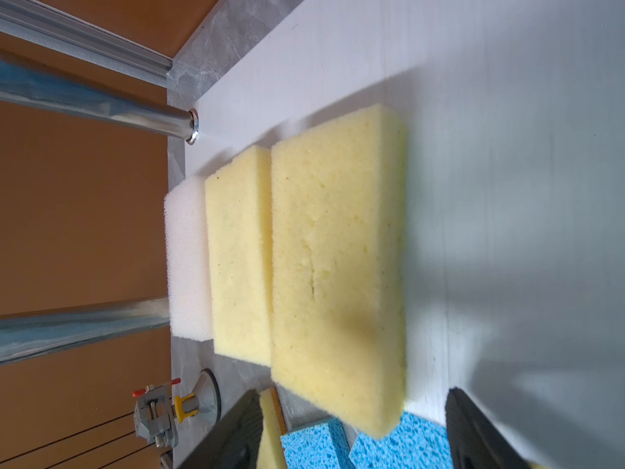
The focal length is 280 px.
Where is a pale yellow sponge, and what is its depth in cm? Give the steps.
Location: (338, 168)
Endpoints: (338, 118), (338, 416)
Size in the image = 416 - 118 = 298 px
True size: about 11.5 cm
Depth = focal length * true size / size in the image = 280 * 11.5 / 298 = 10.8 cm
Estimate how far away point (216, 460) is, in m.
0.066
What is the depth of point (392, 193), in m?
0.110
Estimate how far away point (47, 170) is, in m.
0.443
